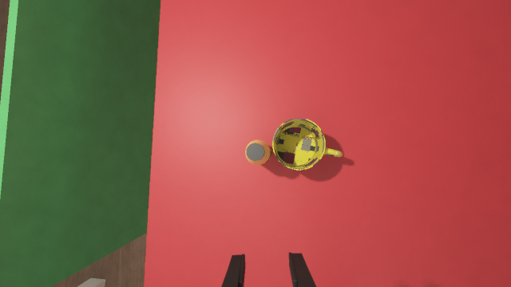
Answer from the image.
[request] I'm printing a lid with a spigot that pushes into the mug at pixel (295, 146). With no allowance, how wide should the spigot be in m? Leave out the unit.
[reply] 0.091
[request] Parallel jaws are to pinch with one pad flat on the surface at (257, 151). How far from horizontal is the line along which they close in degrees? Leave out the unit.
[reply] 90
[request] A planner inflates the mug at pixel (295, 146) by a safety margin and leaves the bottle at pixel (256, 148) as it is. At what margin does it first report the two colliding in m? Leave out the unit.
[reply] 0.006
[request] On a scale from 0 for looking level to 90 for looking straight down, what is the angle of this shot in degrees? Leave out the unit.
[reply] 83
